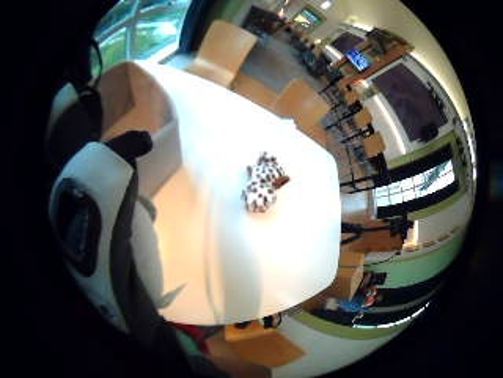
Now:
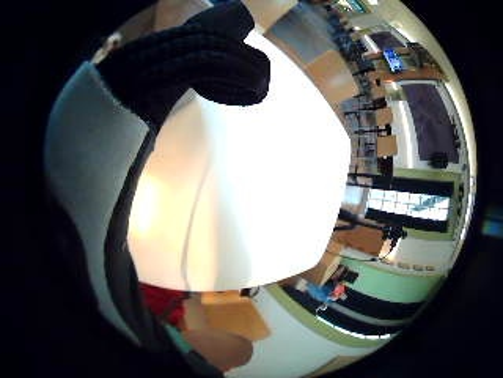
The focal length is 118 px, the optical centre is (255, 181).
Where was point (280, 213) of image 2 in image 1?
[278, 245]
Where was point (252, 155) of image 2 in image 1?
[239, 201]
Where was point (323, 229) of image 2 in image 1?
[329, 247]
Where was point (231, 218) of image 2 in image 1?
[232, 258]
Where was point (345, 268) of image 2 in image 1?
[371, 274]
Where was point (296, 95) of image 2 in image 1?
[268, 136]
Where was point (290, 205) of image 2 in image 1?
[285, 235]
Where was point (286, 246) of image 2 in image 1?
[293, 273]
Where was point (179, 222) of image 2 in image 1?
[188, 267]
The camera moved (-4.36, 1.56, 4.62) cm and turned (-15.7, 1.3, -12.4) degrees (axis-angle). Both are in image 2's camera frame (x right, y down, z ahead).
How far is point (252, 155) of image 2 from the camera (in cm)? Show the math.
Match in image 1: (239, 201)
Lens distortion: small
Without the rotation = (239, 201) rotated by (15.7, -1.3, 12.4) degrees = (236, 164)
Disparity in x = 236 − 252 = -16 px
Pixels from centre = 236 − 255 = -19 px
Depth = (focal length × move right − pixels from centre × move ahead) / disparity = (118 × (-4.36) − (-19) × 4.62) / (-16) = (-514.48 − (-87.78)) / (-16) = -426.7 / (-16) = 26.7 cm
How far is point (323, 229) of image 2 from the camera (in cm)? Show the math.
Match in image 1: (329, 247)
Lens distortion: too large to triangulate
Estimated depth ≈ 47.9 cm
